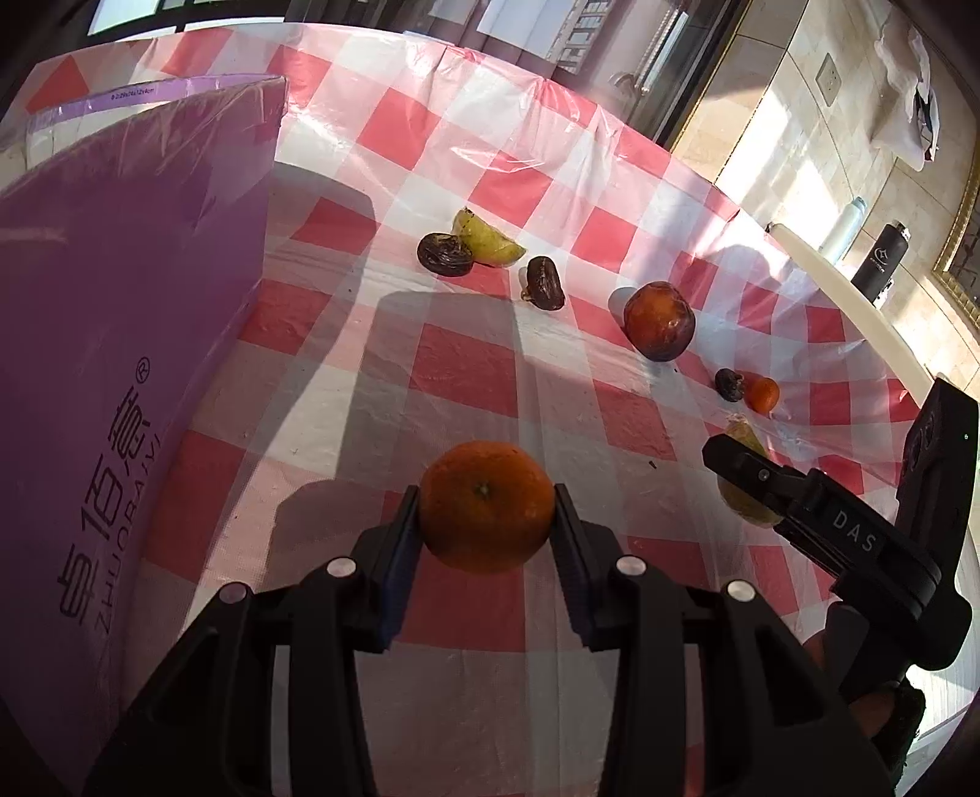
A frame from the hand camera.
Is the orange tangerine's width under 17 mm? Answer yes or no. No
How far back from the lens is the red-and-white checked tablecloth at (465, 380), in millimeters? 193 mm
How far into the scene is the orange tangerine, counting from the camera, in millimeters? 95 mm
